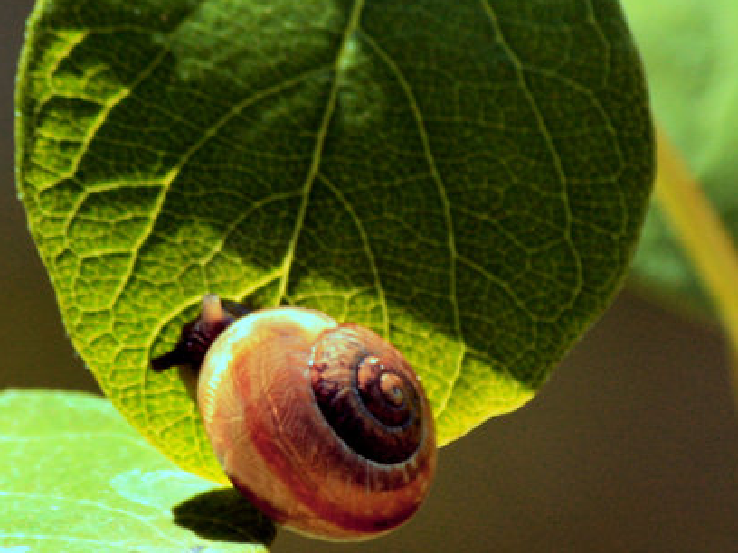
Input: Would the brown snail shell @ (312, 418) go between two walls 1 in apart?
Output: Yes.
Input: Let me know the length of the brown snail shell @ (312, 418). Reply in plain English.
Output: close to 0.7 in
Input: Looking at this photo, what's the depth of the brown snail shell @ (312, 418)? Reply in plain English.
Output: It's about 5.9 in away.
